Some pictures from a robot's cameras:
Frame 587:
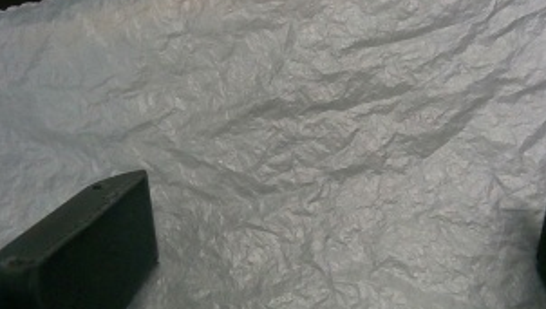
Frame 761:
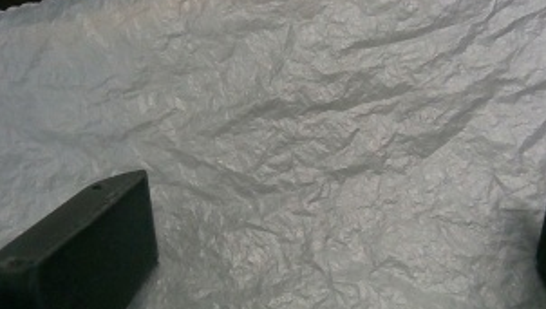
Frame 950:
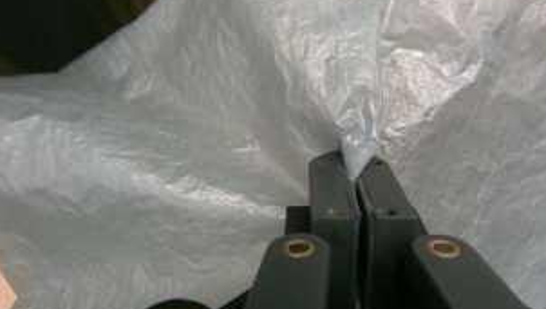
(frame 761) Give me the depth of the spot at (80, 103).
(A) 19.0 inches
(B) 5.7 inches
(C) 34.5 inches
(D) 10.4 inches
B
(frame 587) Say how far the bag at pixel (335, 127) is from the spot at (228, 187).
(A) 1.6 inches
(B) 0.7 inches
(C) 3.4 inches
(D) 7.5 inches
A
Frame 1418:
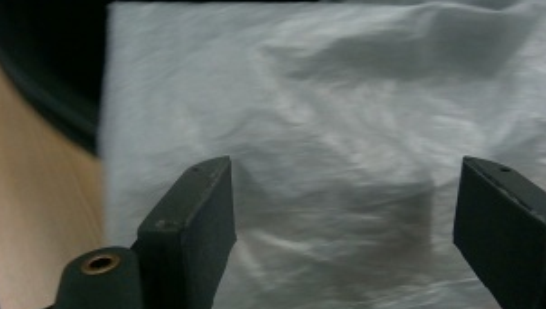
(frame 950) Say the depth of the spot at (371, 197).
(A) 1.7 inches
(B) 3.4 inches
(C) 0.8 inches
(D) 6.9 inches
B
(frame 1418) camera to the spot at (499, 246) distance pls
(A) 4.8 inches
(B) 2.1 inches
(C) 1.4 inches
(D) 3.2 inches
D
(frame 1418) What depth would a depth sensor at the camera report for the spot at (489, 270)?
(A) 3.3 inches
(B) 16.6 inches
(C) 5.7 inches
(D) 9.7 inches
A
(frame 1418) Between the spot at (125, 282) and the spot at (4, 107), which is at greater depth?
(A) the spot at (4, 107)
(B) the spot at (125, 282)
A
